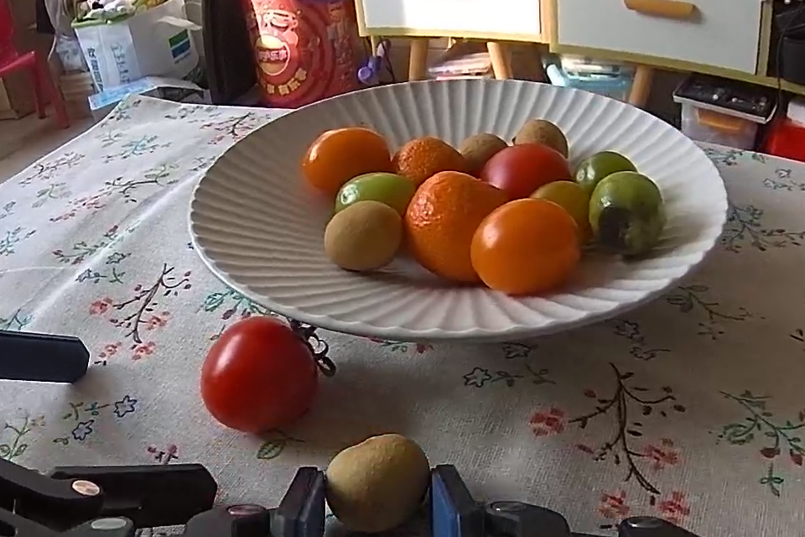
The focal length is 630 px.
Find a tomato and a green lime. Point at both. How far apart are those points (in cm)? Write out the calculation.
Tomato: pixel (261, 374), depth ≈ 18.0 cm
Green lime: pixel (624, 204), depth ≈ 18.6 cm
Difference across the image ≈ 12.5 cm
Depth difference = 18.6 - 18.0 = 0.6 cm
Distance = √(difference across the image² + depth difference²) = √(12.5² + 0.6²) = 12.5 cm
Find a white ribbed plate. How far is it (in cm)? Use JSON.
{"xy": [256, 219], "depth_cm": 23.7}
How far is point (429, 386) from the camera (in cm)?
19.7
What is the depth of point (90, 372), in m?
0.23
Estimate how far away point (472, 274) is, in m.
0.21
